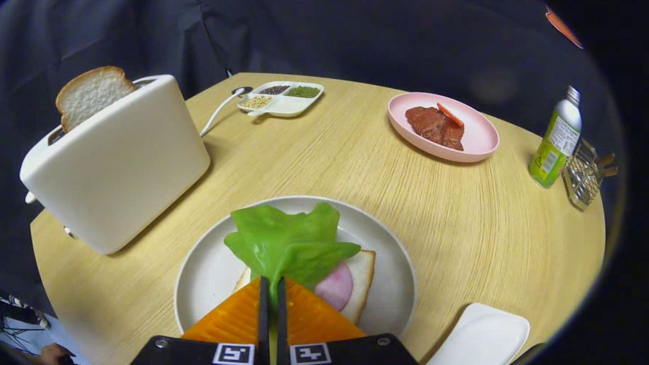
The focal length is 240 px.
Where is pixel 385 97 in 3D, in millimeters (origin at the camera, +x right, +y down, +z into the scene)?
(132, -197, 460)

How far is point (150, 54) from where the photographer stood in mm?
616

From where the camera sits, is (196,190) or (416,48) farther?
(416,48)

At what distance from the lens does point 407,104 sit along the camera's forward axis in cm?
40.7

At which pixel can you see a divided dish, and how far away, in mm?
(282, 99), 438 mm

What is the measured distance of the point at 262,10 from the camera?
1.955 ft

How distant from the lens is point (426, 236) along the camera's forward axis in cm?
22.5

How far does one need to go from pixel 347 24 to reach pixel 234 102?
0.396m

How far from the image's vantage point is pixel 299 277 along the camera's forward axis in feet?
0.473

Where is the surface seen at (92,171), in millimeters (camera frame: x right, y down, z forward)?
(-207, -12, 143)

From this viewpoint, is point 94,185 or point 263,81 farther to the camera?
point 263,81

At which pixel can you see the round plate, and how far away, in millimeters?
(208, 269), 178 millimeters

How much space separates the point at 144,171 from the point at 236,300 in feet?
0.629

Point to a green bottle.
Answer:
[556,141]

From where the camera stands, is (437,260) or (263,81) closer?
(437,260)

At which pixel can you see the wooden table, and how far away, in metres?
(458, 218), 0.238 metres

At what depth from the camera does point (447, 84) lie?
49.2 centimetres

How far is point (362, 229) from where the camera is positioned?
0.213m

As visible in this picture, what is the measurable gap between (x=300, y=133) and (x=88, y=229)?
1.085 feet

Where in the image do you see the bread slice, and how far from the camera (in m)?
(358, 281), 0.170 m

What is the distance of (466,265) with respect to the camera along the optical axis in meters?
0.195

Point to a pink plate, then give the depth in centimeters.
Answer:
[477, 130], 34.7 centimeters

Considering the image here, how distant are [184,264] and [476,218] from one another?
30.1 centimetres
